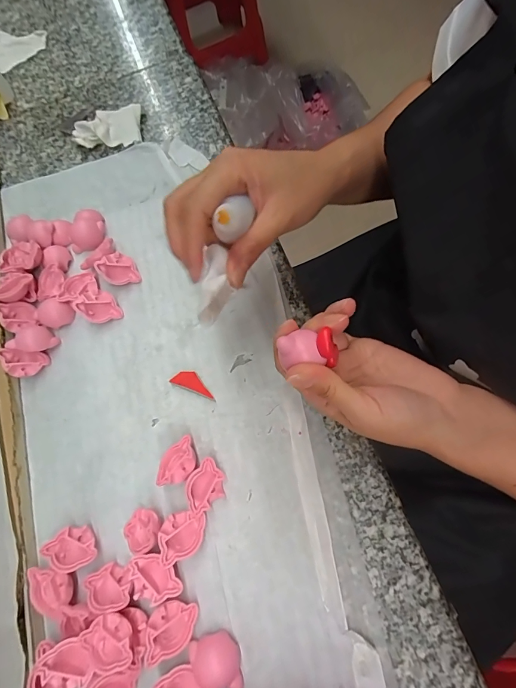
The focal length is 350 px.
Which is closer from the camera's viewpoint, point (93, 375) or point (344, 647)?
point (344, 647)

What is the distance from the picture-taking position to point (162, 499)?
0.256 meters

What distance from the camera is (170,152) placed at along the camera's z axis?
369 mm

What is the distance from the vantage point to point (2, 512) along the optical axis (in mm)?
249

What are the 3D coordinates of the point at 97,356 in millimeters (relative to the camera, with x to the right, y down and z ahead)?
(-136, 11, 299)

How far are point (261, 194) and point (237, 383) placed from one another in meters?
0.140

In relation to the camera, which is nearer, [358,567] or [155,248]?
[358,567]

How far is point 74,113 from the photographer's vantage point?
0.412 metres

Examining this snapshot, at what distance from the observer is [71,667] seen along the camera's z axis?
0.711 ft

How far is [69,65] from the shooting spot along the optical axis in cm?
45.1

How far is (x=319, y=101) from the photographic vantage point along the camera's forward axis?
1330mm

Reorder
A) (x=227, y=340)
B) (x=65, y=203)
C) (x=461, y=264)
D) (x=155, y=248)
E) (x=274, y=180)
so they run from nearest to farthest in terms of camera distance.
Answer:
(x=274, y=180)
(x=461, y=264)
(x=227, y=340)
(x=155, y=248)
(x=65, y=203)

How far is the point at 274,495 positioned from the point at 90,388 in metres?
0.171

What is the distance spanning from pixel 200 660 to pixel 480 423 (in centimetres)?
22.3

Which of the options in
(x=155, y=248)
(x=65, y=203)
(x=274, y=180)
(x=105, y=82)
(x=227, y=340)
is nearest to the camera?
(x=274, y=180)

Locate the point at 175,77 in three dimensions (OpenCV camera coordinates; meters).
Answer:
(-0.098, -0.315, 0.416)

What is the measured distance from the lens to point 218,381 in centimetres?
28.2

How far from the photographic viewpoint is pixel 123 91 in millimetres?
415

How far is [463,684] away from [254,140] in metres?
1.213

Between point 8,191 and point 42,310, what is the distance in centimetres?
17.0

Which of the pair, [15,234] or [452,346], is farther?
[15,234]

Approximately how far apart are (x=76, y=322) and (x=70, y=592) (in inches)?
8.06

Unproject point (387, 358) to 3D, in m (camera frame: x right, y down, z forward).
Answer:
(0.088, 0.009, 0.238)
